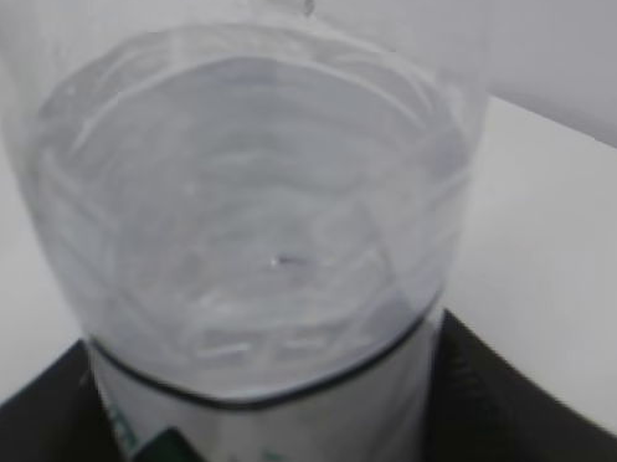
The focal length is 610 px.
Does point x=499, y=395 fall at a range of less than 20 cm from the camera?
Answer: yes
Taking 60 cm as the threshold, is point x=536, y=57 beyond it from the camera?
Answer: no
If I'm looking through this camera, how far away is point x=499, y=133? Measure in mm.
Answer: The camera is 335 mm from point x=499, y=133.
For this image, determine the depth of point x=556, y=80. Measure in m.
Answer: That's 0.352 m.
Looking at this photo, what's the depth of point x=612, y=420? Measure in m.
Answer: Maybe 0.208 m.
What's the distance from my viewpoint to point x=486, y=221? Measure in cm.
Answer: That's 28.0 cm.
